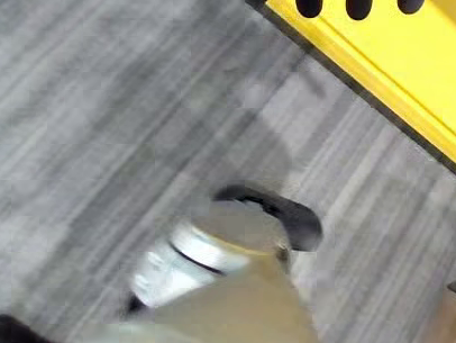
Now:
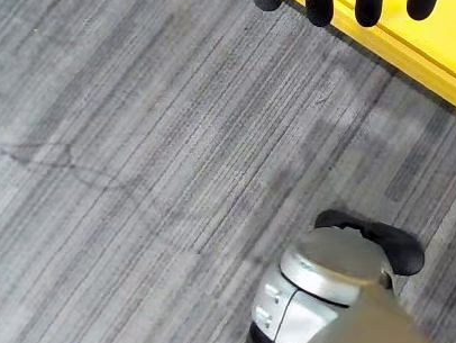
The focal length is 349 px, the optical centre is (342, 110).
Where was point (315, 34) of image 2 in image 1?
[228, 0]
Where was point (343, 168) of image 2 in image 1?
[247, 139]
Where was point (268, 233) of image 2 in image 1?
[160, 204]
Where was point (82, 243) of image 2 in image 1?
out of view
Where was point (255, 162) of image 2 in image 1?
[149, 129]
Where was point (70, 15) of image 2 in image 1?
out of view
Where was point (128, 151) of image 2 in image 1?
out of view
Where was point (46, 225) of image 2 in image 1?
out of view
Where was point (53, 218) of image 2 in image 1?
out of view
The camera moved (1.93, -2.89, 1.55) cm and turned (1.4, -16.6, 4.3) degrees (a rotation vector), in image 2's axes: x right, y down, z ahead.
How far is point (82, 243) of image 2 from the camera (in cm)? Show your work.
In image 1: out of view, so can't triangulate
Estimated depth ~ 59.0 cm
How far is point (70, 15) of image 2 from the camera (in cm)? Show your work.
In image 1: out of view, so can't triangulate
Estimated depth ~ 65.5 cm
